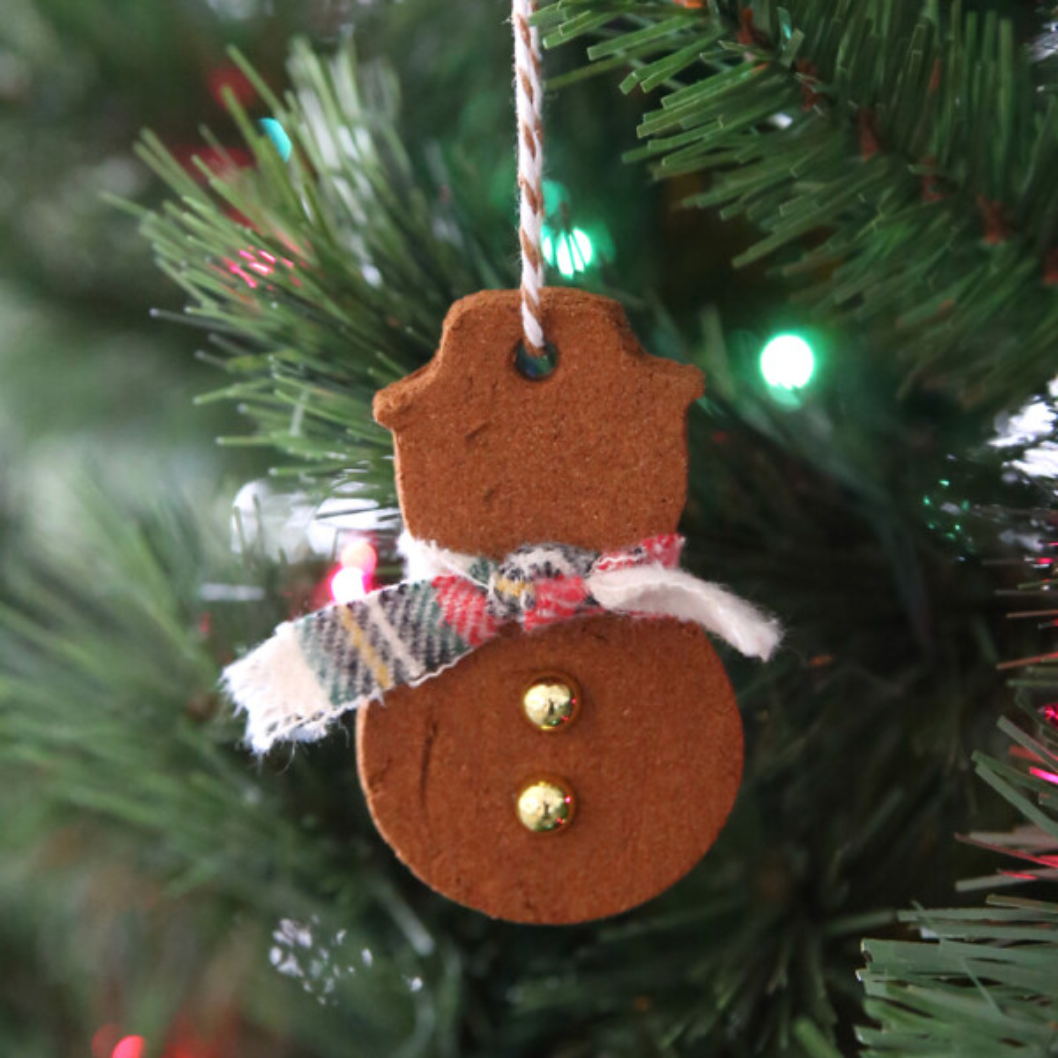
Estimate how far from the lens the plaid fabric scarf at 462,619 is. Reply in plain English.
Its depth is about 22.1cm.
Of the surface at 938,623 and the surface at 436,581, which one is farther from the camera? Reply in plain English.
It would be the surface at 938,623.
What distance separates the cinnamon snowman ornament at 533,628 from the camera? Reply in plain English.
It's 22.4cm away.
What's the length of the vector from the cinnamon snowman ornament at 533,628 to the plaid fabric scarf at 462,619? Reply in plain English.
Estimated: 1.0cm.
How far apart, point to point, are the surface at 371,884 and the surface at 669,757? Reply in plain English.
Looks like 7.7cm.
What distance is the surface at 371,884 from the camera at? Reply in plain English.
28.1cm from the camera.
